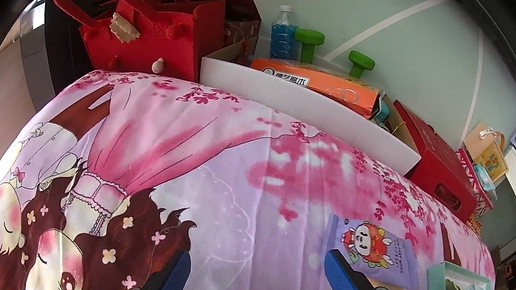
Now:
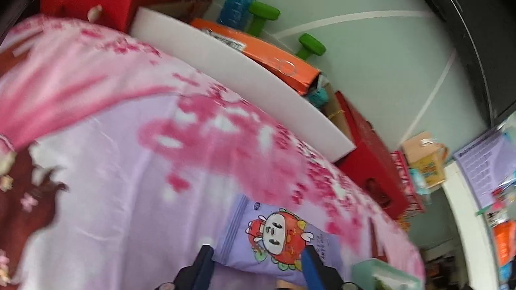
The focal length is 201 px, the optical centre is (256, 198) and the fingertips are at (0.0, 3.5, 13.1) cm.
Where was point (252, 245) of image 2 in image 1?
[347, 250]
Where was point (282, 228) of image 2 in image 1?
[367, 236]
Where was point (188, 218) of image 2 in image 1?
[301, 240]
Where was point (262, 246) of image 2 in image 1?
[355, 250]
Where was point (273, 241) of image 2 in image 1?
[362, 246]
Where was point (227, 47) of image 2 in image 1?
[293, 84]
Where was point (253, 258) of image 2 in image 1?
[349, 259]
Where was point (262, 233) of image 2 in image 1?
[353, 241]
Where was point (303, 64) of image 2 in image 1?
[363, 90]
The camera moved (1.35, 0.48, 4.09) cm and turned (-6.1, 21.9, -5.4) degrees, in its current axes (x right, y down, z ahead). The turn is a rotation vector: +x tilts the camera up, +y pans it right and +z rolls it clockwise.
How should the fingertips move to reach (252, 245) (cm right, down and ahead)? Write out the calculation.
Match in image 1: (347, 250)
Lens distortion: too large to triangulate
Depth ≈ 12.7 cm
Right of the camera = (x − centre x) × depth / focal length = (252 − 256) × 12.7 / 201 = -0.3 cm
Down from the camera = (y − centre y) × depth / focal length = (245 − 198) × 12.7 / 201 = 3.0 cm
Offset = (right, down, depth) − fingertips = (-0.3, 3.0, 12.7) − (0.0, 3.5, 13.1) = (-0.3, -0.5, -0.4) cm
Would the fingertips close on that exact spot? yes
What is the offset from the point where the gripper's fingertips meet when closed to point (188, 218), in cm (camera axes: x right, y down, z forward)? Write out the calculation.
Match in image 1: (301, 240)
Lens distortion: too large to triangulate
Depth ≈ 12.6 cm
Right of the camera = (x − centre x) × depth / focal length = (188 − 256) × 12.6 / 201 = -4.3 cm
Down from the camera = (y − centre y) × depth / focal length = (218 − 198) × 12.6 / 201 = 1.3 cm
Offset = (right, down, depth) − fingertips = (-4.3, 1.3, 12.6) − (0.0, 3.5, 13.1) = (-4.3, -2.2, -0.5) cm
Would the fingertips close on that exact spot? no
